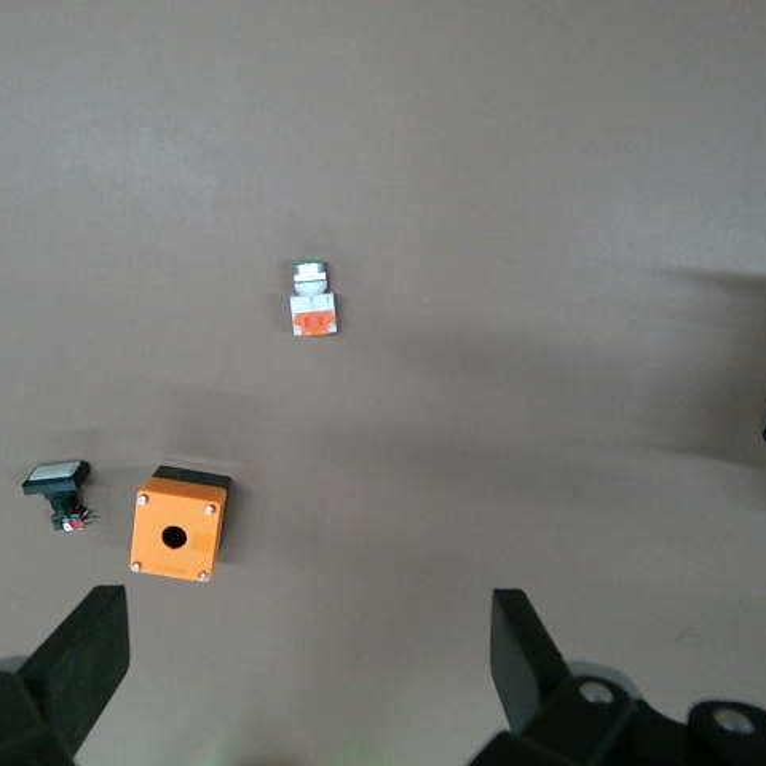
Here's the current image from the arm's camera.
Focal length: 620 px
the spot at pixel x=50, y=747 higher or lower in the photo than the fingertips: lower
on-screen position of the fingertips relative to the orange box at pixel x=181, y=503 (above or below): below
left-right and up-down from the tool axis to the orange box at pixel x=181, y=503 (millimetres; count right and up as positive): (-134, -67)
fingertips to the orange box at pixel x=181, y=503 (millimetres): 391
